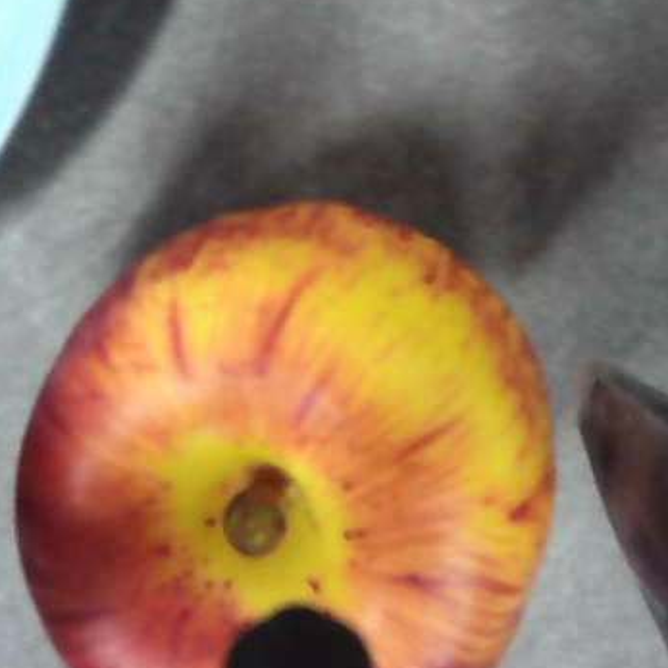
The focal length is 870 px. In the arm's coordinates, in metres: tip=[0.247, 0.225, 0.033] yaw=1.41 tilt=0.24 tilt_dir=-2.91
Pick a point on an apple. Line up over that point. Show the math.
Apple: at (289, 432)
Going straight down, the gripper lands at: (284, 384)
Gap right in the image ~ 0.004 m
Gap up in the image ~ 0.008 m, after correcting for the viewing angle (in raw pixels, the point is below the landing spot)
Image right, in the arm's axes = (cos(yaw), sin(yaw)) = (cos(1.41), sin(1.41)) = (0.160, 0.987)
Image up, in the arm's axes = (-sin(yaw), cos(yaw)) = (-0.987, 0.160)
Move = gap right * image right + gap up * image up = 0.004 * (0.160, 0.987) + 0.008 * (-0.987, 0.160) = (-0.007, 0.005) m
Target = tip + move = (0.247, 0.225) + (-0.007, 0.005) = (0.240, 0.230) m
Length of the move = sqrt((-0.007)**2 + 0.005**2) = 0.009 m
Lined up to begin with (within 0.02 m)? 0.009 < 0.02, so yes
